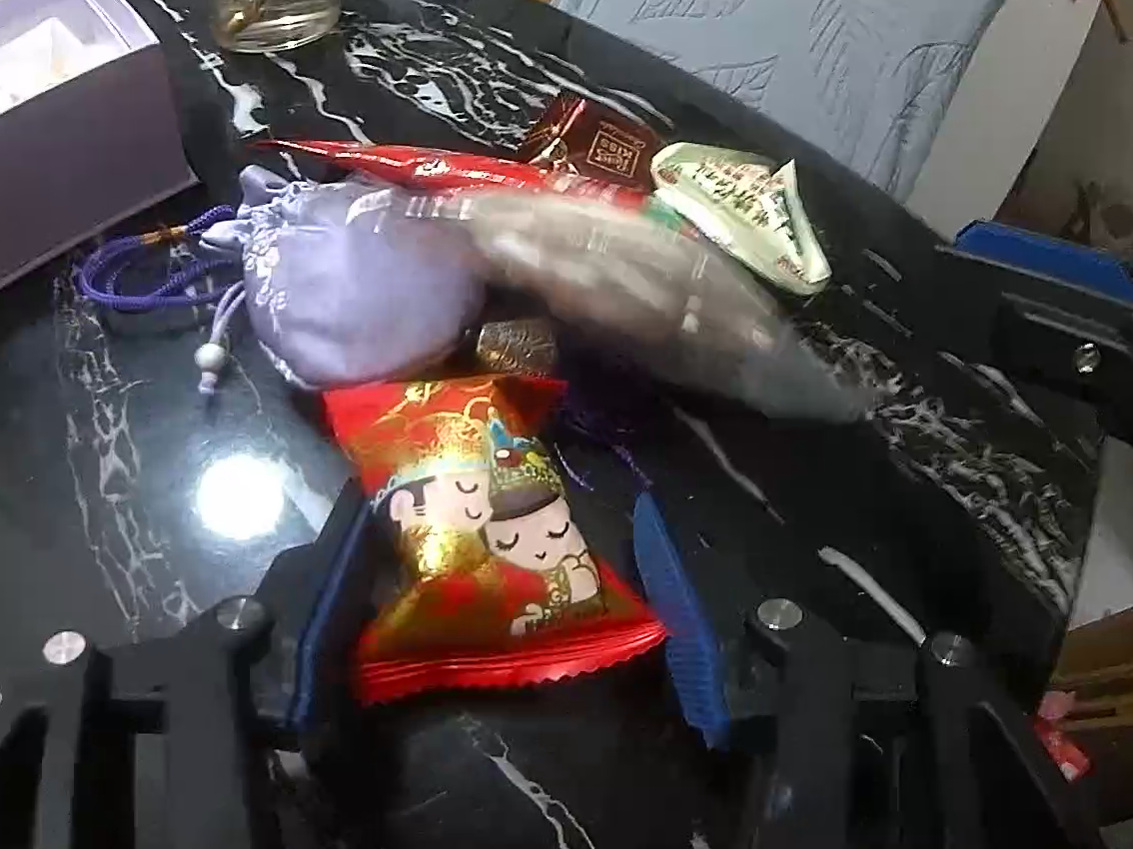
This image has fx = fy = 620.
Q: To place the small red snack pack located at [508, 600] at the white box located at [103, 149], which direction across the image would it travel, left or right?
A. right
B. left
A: B
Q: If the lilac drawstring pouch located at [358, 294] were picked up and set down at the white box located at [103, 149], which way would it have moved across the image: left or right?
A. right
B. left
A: B
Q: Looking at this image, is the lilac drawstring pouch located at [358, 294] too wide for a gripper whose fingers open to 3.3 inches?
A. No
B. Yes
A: A
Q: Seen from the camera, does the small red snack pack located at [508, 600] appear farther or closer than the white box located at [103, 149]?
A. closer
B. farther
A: A
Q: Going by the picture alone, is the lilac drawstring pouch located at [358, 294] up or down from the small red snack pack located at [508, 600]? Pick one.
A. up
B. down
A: A
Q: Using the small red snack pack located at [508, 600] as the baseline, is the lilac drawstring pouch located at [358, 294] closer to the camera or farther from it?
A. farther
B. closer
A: A
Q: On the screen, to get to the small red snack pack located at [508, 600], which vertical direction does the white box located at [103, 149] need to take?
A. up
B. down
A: B
